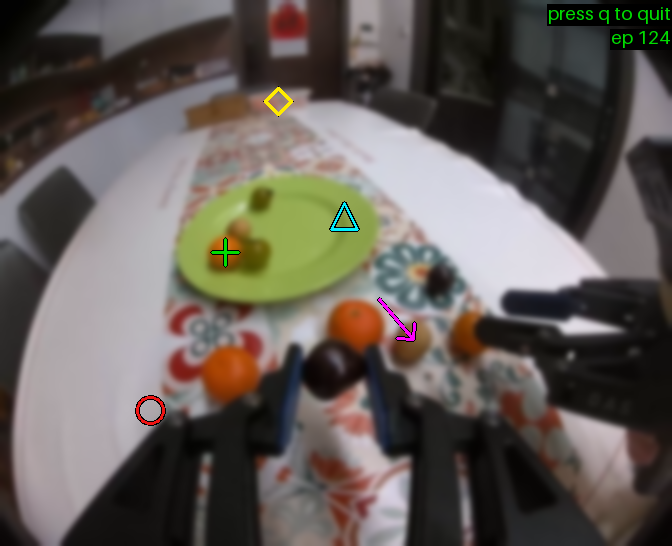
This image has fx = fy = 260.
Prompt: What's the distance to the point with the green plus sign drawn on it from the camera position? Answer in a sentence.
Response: The camera is separated from the point with the green plus sign drawn on it by 22 cm.

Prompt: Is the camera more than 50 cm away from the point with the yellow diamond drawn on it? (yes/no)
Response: yes

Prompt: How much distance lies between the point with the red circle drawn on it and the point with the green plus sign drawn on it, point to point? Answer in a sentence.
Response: The segment joining the point with the red circle drawn on it and the point with the green plus sign drawn on it has a length of 15 cm.

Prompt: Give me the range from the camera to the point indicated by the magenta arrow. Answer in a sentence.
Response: In camera coordinates, the point indicated by the magenta arrow has a depth of 17 cm.

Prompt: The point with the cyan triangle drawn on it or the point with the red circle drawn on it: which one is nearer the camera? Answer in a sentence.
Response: Between the point with the red circle drawn on it and the point with the cyan triangle drawn on it, the nearer to the camera turns out to be the point with the red circle drawn on it.

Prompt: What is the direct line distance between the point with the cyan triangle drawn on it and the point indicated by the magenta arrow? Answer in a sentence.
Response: The distance from the point with the cyan triangle drawn on it to the point indicated by the magenta arrow is 17 cm.

